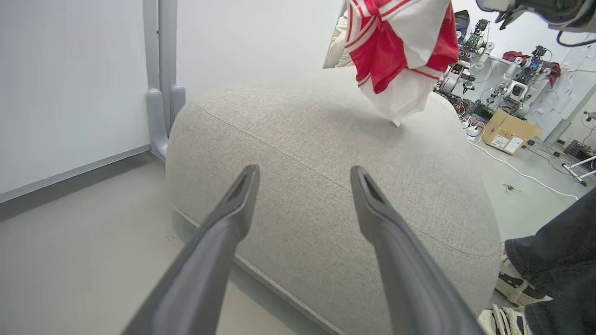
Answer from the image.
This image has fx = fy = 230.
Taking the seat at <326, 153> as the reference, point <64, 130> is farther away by 5 inches.
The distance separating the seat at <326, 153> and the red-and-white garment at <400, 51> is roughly 7 inches.
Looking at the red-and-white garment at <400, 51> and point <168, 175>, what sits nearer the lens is the red-and-white garment at <400, 51>.
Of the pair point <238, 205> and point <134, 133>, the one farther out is point <134, 133>.
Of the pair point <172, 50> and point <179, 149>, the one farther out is point <172, 50>.
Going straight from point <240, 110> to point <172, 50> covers 14 inches.
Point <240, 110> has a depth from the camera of 14 inches.
